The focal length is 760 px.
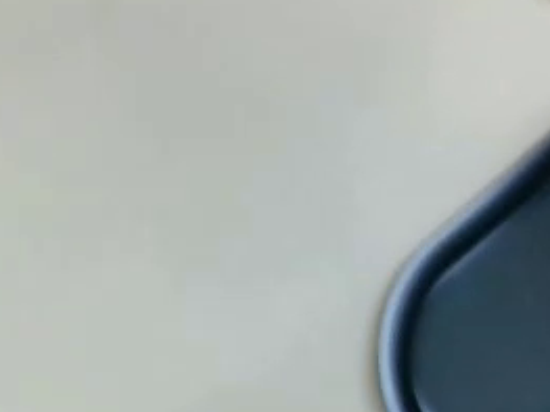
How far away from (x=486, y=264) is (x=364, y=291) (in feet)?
0.160

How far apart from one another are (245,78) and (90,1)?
0.261 feet

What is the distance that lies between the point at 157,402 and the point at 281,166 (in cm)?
10.4

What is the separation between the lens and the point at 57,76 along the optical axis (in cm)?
31.5

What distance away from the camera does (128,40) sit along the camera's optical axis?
0.318 m

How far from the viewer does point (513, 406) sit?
275mm

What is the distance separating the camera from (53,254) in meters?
0.295

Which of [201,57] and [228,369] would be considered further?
[201,57]

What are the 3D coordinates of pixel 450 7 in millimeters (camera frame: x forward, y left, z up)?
(318, -78, 86)

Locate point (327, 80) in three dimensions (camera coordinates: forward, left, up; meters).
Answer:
(0.310, -0.022, 0.051)

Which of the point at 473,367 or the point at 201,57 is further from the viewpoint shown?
the point at 201,57

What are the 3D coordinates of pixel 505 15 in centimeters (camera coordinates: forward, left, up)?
(31.7, -10.2, 8.3)

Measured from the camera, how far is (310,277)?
0.954 feet

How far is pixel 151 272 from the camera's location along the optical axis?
29.2 centimetres

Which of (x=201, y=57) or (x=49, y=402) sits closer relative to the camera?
(x=49, y=402)

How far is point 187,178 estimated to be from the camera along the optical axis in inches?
11.85

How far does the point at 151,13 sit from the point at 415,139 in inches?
4.85

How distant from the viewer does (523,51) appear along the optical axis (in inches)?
12.30

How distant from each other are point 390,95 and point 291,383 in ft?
0.399

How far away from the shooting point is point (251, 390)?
28.1cm

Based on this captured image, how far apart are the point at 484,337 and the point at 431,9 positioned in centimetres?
13.8
